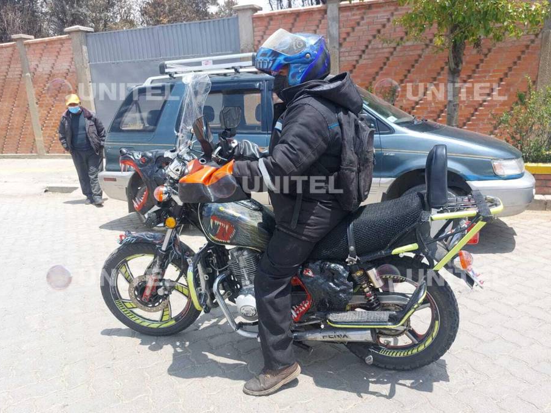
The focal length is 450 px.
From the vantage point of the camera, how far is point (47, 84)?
12.5 m

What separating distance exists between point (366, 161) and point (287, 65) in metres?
0.68

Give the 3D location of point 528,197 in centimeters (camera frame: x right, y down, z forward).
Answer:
(268, -9, 477)

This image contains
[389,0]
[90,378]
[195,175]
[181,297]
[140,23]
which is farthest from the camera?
[140,23]

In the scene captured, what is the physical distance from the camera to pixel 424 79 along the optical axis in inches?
352

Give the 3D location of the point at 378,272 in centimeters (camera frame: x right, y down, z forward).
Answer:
(60, 38, 260)

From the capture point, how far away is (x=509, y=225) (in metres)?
5.58

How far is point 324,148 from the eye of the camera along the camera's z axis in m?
2.25

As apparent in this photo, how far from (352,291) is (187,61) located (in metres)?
4.27

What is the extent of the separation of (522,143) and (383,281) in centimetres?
501

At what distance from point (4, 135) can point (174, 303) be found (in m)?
12.7

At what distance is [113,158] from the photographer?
6.13 m

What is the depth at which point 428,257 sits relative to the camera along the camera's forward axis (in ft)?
8.18

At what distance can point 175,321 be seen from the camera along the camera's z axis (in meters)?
3.21

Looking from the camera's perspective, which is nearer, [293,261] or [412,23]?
[293,261]

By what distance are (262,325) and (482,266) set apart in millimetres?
2800

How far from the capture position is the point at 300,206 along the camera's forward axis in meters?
2.44

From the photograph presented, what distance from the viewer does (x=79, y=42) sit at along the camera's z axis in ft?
38.4

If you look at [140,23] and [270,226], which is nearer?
[270,226]

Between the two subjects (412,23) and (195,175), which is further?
(412,23)

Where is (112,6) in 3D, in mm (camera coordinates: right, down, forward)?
(-6474, -7930, 17594)

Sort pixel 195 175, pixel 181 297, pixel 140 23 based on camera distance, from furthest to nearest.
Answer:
pixel 140 23
pixel 181 297
pixel 195 175

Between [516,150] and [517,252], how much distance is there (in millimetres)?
1164
